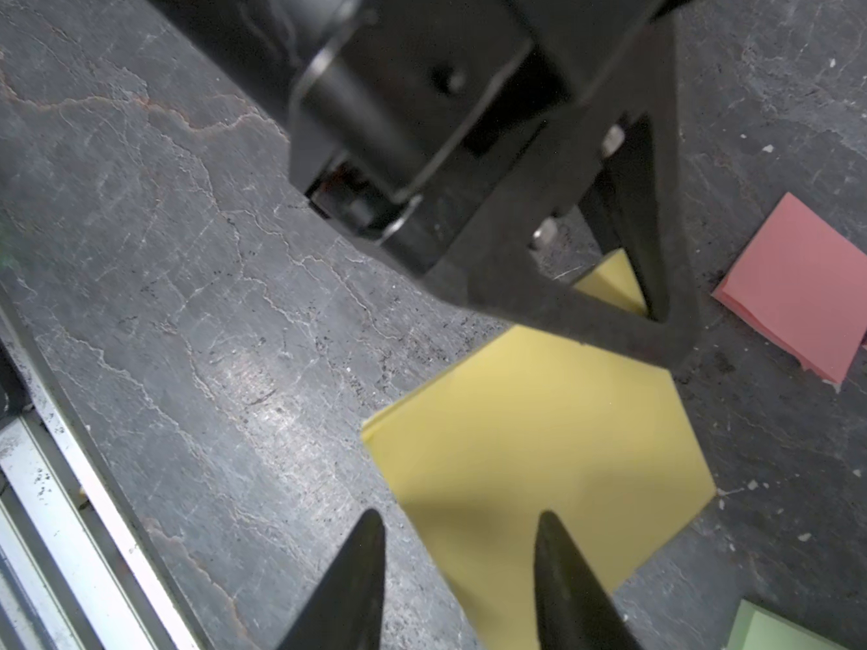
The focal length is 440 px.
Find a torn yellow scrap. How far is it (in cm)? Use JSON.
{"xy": [546, 424], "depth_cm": 10.7}
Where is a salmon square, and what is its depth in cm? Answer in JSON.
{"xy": [806, 289], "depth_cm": 25.3}
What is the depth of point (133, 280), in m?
0.251
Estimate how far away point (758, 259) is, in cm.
25.7
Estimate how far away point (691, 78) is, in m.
0.272
